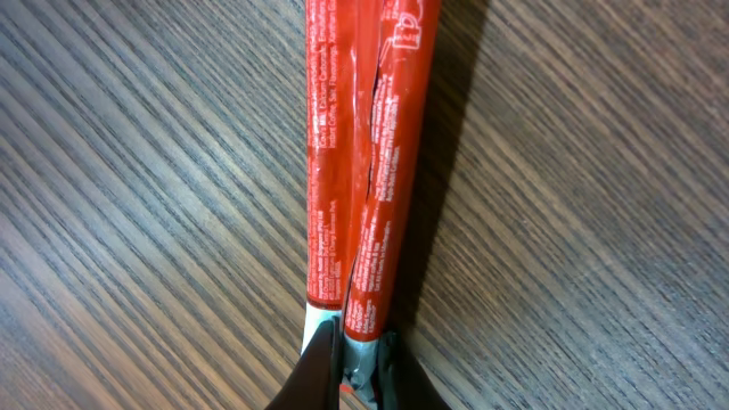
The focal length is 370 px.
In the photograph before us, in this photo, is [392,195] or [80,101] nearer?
[392,195]

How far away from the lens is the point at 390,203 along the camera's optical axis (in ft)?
0.26

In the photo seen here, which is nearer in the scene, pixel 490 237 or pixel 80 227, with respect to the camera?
pixel 490 237

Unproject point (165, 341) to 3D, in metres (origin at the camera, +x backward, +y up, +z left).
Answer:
(-0.125, -0.047, 0.067)

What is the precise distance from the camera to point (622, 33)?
0.228ft

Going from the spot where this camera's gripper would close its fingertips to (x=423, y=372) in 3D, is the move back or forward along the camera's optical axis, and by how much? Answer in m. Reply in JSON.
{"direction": "back", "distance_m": 0.028}

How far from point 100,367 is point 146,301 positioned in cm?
4.2

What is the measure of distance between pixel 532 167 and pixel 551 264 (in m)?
0.02

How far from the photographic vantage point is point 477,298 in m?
0.09

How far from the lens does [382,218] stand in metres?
0.08

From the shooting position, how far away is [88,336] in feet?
0.45

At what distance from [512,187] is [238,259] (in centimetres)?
7.7

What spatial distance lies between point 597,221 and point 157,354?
140mm

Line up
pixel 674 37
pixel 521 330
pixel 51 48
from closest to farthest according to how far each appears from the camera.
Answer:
pixel 674 37 → pixel 521 330 → pixel 51 48

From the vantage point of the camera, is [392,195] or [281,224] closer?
[392,195]

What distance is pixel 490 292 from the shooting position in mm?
88

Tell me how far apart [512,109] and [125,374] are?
15.6cm

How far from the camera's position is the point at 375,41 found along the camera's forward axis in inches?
3.00

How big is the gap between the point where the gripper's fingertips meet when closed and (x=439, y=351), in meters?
0.02

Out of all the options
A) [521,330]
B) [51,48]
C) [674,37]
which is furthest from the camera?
[51,48]

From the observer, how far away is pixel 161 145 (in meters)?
0.11

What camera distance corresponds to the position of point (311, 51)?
8.0cm

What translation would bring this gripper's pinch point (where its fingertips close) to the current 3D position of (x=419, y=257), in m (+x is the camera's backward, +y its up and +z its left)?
(0.003, 0.022, -0.015)

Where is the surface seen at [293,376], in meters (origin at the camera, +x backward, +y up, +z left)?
(-0.066, -0.031, 0.012)

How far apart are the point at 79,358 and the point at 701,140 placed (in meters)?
0.20

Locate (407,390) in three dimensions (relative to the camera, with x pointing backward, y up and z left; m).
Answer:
(-0.061, -0.031, -0.008)

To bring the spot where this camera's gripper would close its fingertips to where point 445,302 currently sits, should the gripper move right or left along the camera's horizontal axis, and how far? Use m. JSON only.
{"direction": "right", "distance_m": 0.021}
